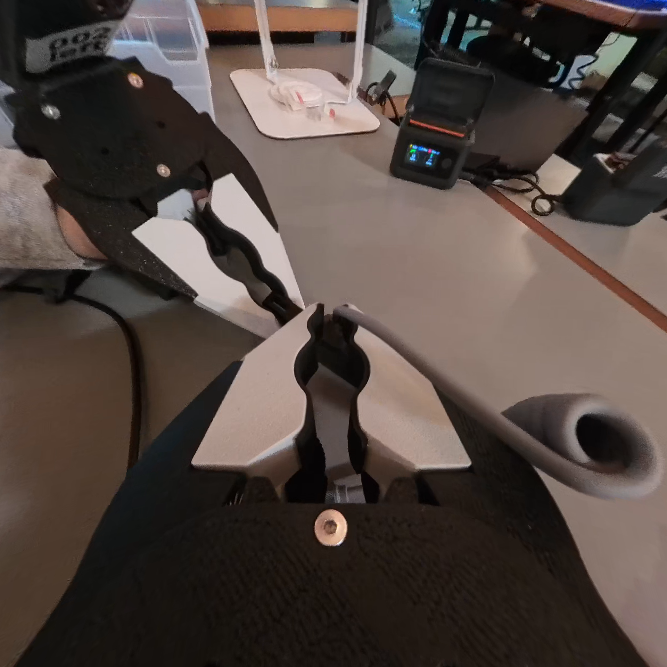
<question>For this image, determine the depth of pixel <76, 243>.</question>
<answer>Approximately 16.1 cm</answer>
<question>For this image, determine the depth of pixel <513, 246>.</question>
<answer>Approximately 27.2 cm</answer>
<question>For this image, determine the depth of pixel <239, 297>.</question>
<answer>Approximately 15.7 cm</answer>
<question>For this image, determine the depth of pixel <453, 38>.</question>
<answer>Approximately 178.1 cm</answer>
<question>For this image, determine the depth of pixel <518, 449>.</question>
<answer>Approximately 6.3 cm</answer>
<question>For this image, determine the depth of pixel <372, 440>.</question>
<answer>Approximately 7.0 cm</answer>
